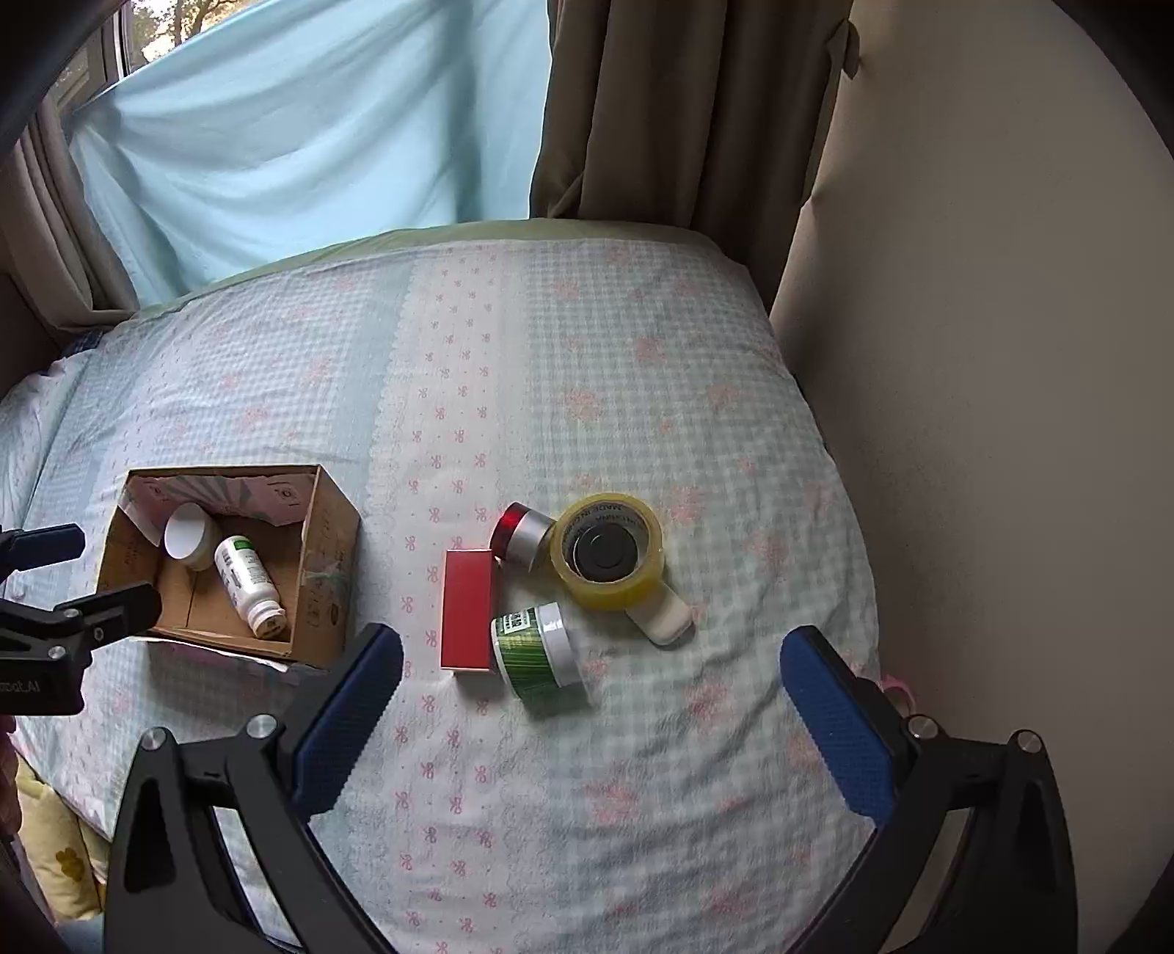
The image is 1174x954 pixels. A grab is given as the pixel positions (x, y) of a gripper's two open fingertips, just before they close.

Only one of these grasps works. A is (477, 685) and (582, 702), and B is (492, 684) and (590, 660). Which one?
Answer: B

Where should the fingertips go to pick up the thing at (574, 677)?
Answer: [[488, 664], [580, 640]]

